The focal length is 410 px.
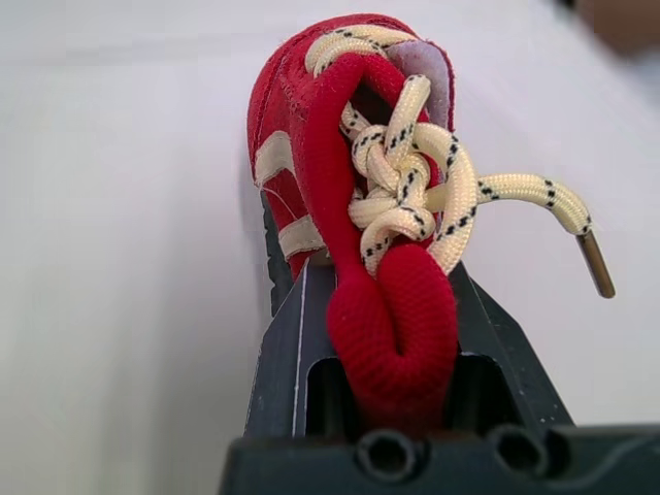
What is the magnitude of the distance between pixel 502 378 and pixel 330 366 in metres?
0.025

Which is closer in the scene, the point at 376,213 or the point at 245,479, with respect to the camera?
the point at 245,479

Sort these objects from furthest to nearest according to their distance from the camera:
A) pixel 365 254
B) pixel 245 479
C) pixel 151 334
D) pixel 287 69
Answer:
1. pixel 151 334
2. pixel 287 69
3. pixel 365 254
4. pixel 245 479

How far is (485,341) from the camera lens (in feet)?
0.199

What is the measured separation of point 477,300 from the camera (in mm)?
67

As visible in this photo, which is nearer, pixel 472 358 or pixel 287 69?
pixel 472 358

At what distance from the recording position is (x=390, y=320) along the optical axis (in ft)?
0.199

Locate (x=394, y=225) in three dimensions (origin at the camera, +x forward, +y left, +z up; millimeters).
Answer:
(65, -10, 3)

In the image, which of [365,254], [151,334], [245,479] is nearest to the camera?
[245,479]

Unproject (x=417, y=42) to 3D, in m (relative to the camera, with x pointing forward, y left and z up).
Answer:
(0.082, -0.018, 0.042)

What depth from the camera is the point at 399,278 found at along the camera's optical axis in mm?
61

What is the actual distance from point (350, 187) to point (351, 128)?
0.012 m

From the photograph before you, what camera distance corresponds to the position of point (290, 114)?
3.25 inches

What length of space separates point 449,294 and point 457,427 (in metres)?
0.021

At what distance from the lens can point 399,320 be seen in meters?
0.060

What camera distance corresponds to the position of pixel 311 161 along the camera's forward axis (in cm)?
7.4

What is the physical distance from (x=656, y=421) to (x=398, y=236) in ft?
0.463

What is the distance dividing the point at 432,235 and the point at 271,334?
31 millimetres

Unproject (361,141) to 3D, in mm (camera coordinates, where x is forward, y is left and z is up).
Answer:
(73, -6, 19)

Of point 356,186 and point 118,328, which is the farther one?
point 118,328

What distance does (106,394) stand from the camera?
0.141 meters

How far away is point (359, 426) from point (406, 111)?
0.175 ft

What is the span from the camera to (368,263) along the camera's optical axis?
6.7cm
